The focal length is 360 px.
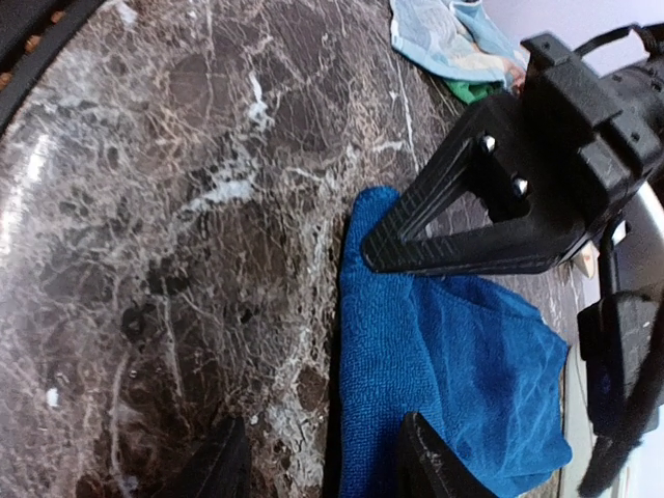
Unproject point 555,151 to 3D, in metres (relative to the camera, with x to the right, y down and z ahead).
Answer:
(0.082, -0.034, 0.103)

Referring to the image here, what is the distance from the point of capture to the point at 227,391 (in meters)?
0.104

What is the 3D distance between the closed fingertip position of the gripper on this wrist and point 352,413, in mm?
18

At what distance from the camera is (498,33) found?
39.1cm

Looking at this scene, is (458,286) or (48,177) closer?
(48,177)

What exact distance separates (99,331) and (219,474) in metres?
0.052

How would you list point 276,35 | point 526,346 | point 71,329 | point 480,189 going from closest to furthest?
point 71,329 < point 480,189 < point 276,35 < point 526,346

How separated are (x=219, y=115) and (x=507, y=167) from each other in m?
0.110

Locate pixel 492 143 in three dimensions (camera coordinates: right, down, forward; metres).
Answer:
(0.062, -0.039, 0.117)

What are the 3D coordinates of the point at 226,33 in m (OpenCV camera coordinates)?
(-0.045, -0.102, 0.143)

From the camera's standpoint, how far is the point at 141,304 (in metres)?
0.094

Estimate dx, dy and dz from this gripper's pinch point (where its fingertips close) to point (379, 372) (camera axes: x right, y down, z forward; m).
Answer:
(0.019, -0.010, 0.021)

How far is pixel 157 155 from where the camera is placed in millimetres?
109

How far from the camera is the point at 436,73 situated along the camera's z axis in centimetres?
27.3

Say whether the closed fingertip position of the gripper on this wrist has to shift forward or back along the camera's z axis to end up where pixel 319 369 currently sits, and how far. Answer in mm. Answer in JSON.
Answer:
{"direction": "forward", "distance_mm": 35}

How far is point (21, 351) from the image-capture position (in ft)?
0.223

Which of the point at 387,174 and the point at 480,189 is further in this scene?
the point at 387,174

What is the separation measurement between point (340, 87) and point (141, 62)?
11.1 centimetres

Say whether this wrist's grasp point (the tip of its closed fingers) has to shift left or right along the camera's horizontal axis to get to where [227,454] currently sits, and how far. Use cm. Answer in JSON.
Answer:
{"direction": "left", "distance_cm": 2.2}

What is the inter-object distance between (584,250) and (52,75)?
70.3cm

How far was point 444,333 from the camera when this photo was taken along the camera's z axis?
168mm

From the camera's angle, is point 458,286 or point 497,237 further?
point 458,286

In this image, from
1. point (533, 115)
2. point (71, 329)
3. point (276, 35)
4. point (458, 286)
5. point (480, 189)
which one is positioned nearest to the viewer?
point (71, 329)

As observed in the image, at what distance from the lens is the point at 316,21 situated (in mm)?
193

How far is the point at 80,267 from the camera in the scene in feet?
0.279

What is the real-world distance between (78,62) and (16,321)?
9.0 centimetres

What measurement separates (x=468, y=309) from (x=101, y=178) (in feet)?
0.626
